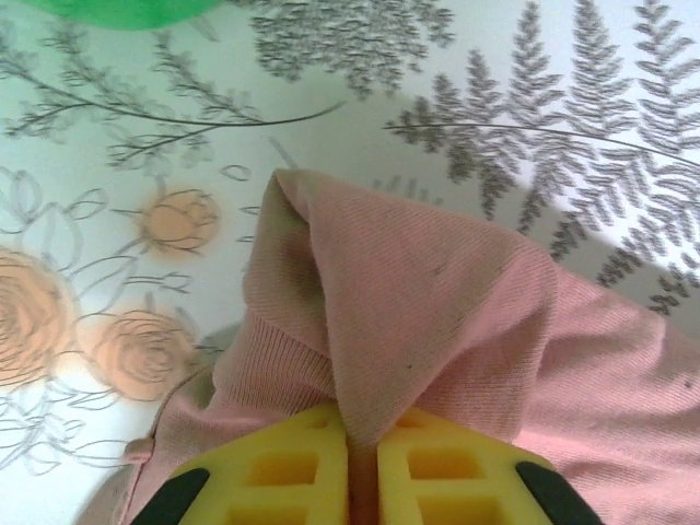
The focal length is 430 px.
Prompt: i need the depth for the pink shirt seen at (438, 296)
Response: approximately 3.5 inches

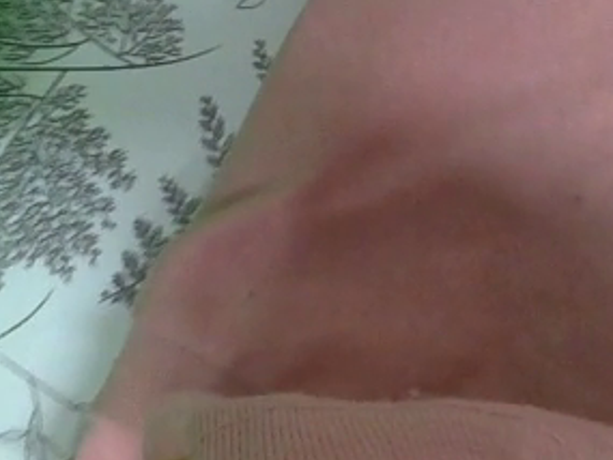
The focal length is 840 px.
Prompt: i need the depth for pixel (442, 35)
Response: approximately 6.9 inches

